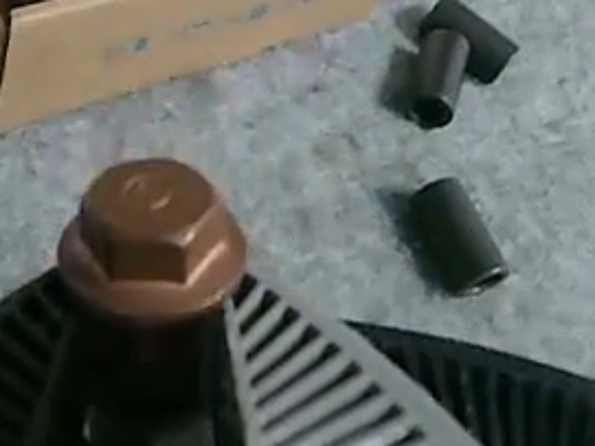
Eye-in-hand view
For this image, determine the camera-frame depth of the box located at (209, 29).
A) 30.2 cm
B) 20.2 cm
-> A
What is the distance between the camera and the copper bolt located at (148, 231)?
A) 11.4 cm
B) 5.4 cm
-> A
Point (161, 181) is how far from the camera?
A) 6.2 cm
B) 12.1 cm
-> B
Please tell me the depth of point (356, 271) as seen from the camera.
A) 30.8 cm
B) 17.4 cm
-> A
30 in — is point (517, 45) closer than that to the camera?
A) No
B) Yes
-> B
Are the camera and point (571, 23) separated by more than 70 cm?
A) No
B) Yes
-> A
